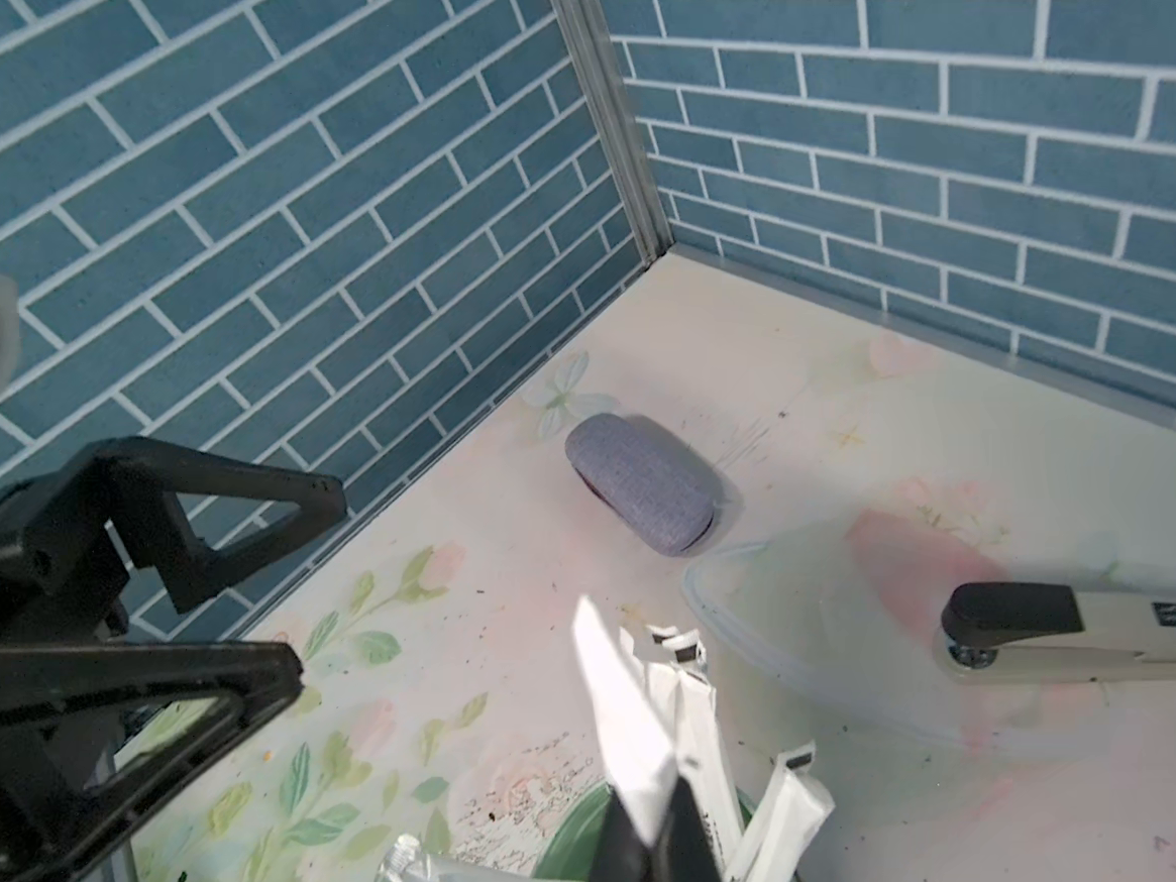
Estimate the grey case's real width, not how big it looks in the image. [inches] Leave out the unit.

2.5

Camera distance of the stapler, in inches? Leave out the unit.

14.5

Depth to the grey case, please. [inches] Leave out the unit.

21.8

